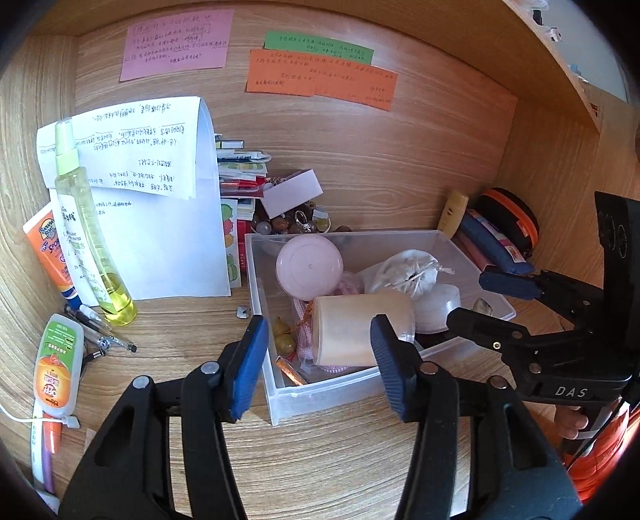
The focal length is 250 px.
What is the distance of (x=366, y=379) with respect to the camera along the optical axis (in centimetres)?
14.0

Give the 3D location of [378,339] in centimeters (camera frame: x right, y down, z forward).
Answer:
(2.5, 3.5, 10.1)

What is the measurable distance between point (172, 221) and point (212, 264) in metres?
0.064

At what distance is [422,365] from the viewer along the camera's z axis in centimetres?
7.6

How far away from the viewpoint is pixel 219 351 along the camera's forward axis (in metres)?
0.211

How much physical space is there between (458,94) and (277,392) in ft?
1.592

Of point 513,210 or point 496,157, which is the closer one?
point 513,210

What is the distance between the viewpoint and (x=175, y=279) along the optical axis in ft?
0.778

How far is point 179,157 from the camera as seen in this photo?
12.7 cm

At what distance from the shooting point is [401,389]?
6.9 centimetres

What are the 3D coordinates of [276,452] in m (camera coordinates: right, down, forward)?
(-0.035, 0.151, 0.146)

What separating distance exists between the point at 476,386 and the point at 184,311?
0.884ft

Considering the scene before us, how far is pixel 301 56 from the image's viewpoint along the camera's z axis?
0.233 metres

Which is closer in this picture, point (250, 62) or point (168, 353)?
point (168, 353)

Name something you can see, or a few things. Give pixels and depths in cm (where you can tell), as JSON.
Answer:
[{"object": "peach jar", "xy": [352, 332], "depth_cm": 15.9}, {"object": "repellent bottle", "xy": [56, 360]}, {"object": "orange sunscreen tube", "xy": [48, 248]}, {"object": "clear plastic bin", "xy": [280, 400]}, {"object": "yellow spray bottle", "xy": [92, 240]}, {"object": "white drawstring pouch", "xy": [408, 276], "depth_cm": 24.2}]

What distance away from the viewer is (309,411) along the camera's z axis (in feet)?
0.567

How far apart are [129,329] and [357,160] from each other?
38.1 centimetres

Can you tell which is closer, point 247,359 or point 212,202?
point 247,359
